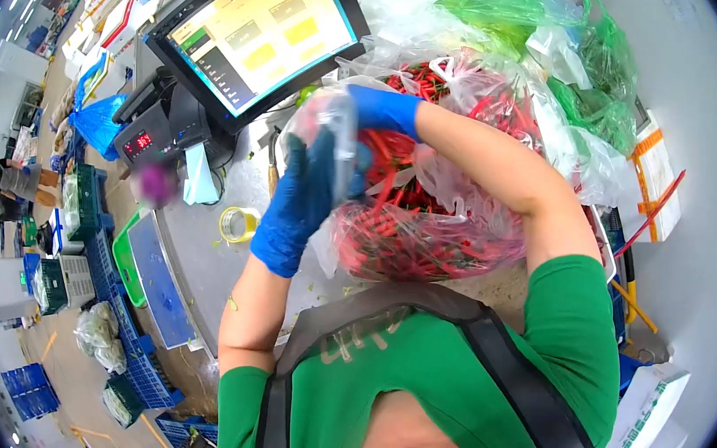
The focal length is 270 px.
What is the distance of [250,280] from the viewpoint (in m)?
0.298

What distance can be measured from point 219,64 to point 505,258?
66.7cm

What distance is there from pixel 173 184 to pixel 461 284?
145.0 cm

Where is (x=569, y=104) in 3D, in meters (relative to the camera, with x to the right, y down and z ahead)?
(0.573, -0.319, 0.511)

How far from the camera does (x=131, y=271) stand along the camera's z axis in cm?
127.1

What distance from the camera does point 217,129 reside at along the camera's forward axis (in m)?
0.571

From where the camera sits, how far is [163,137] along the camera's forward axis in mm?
577

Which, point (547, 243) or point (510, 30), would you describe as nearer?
point (547, 243)

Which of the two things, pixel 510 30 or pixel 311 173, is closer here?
pixel 311 173

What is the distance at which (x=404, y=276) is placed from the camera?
0.468 metres

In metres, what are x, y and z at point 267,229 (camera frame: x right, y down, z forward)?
(-0.101, 0.006, 0.288)

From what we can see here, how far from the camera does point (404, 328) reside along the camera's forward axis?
264 millimetres

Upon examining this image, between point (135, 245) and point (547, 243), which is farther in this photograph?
point (135, 245)

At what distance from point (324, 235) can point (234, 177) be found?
0.320m

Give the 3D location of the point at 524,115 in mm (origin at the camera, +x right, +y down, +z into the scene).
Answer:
(321, -207, 419)

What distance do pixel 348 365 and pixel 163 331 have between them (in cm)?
115.7

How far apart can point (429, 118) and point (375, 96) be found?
0.223ft

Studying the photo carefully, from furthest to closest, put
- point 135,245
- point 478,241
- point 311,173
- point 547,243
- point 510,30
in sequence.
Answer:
point 135,245 > point 510,30 > point 478,241 > point 311,173 > point 547,243

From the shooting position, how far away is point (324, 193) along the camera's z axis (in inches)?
11.21

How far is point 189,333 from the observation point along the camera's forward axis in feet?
3.003

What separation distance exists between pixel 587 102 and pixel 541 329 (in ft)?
2.583

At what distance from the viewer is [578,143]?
544 mm

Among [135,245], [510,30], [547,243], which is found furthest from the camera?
[135,245]
